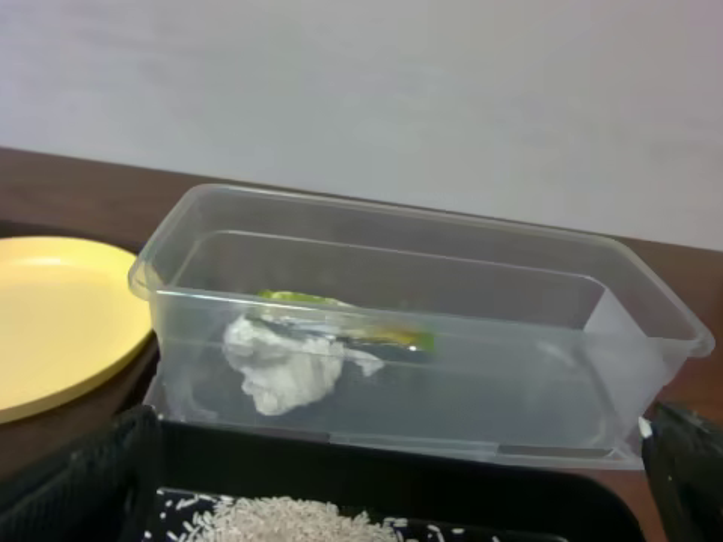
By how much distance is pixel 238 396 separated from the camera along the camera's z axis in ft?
0.935

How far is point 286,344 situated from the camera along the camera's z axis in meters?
0.252

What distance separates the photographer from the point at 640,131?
0.570 m

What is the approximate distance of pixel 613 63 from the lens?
532mm

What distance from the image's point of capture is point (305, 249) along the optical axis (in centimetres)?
35.9

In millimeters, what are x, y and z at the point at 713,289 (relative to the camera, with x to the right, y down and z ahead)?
(413, 22, 543)

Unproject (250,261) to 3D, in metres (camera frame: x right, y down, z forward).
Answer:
(-0.079, -0.007, 0.360)

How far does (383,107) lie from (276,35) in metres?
0.138

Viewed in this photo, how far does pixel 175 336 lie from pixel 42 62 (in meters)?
0.469

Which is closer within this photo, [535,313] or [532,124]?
[535,313]

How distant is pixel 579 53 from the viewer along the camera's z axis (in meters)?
0.528

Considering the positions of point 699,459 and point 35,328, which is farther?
point 35,328

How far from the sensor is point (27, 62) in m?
0.553

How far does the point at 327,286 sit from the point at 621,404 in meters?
0.216

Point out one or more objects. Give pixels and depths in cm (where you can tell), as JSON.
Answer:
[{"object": "clear tub", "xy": [639, 301]}, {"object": "black tray", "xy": [366, 461], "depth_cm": 25.0}, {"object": "wrapper", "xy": [353, 325], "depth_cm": 24.6}]

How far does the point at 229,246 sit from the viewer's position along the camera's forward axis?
350mm

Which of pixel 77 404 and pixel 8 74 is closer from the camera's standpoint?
pixel 77 404

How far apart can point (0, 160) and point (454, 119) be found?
20.36 inches
